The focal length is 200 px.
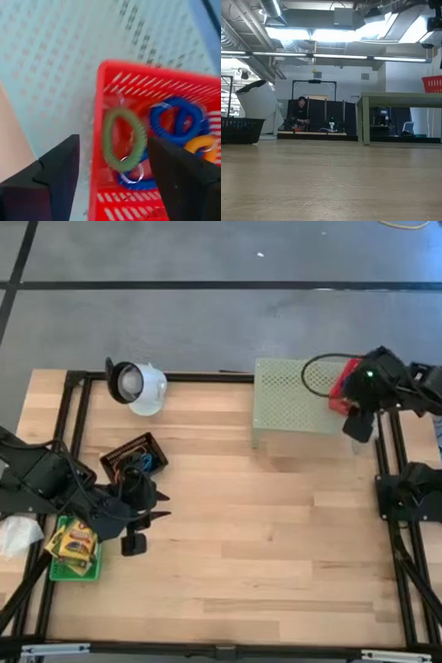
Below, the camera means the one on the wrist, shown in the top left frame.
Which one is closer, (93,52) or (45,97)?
(45,97)

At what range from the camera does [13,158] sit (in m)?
0.278

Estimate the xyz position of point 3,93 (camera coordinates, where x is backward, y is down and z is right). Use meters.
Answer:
(-0.279, -0.025, -0.155)

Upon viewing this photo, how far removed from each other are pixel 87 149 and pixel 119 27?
21.6cm

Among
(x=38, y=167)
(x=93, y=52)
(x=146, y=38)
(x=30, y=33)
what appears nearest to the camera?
(x=38, y=167)

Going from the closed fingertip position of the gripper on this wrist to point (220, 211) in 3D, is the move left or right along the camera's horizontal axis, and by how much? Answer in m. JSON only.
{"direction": "right", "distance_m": 0.027}

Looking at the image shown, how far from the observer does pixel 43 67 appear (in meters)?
0.300

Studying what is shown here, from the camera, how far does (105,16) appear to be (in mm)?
341

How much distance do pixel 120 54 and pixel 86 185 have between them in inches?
8.78

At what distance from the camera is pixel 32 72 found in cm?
29.4

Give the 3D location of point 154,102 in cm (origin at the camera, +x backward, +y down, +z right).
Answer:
(-29.5, -1.1, 6.4)

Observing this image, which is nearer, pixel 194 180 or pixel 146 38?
pixel 194 180

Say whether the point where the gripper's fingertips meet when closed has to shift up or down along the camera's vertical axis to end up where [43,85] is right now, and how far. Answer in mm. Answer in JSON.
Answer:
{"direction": "up", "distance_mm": 56}

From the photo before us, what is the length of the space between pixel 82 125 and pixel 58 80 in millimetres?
81

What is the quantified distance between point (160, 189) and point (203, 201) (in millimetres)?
30

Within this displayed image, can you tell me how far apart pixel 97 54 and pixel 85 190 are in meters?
0.220

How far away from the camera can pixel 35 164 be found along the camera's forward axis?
0.069 metres

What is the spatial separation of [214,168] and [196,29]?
0.395 meters

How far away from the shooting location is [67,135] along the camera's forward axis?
30.6cm

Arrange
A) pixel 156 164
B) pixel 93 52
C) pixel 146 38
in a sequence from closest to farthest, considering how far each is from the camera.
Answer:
pixel 156 164 < pixel 93 52 < pixel 146 38

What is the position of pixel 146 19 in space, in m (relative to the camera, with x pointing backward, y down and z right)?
(-0.366, -0.165, 0.065)

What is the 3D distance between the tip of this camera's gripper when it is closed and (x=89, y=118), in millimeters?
213

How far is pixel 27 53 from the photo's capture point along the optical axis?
294mm

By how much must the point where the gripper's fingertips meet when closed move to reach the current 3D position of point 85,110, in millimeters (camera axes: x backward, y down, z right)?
(-209, -19, -43)

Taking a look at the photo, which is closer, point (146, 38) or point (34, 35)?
point (34, 35)

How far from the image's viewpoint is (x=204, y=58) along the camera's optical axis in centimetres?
40.2

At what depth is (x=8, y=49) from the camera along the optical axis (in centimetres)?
28.5
